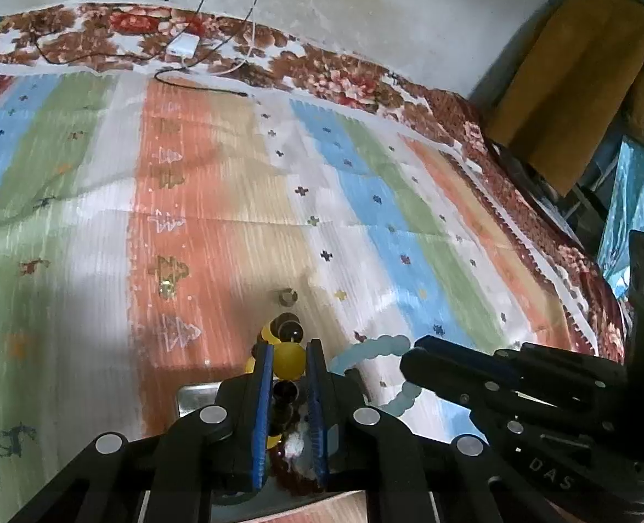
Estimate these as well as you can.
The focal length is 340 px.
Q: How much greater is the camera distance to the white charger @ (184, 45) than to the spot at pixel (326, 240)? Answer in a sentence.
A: Relative to the camera, the white charger @ (184, 45) is deeper than the spot at pixel (326, 240) by 22.4 centimeters.
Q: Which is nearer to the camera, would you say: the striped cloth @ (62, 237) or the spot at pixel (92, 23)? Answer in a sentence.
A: In this photo, of the striped cloth @ (62, 237) and the spot at pixel (92, 23), the one closer to the camera is the striped cloth @ (62, 237).
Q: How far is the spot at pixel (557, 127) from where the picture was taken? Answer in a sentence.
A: From where the picture was taken, the spot at pixel (557, 127) is about 95.9 centimeters away.
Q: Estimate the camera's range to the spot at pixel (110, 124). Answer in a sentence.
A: Measured from the camera, the spot at pixel (110, 124) is 40.1 centimeters away.
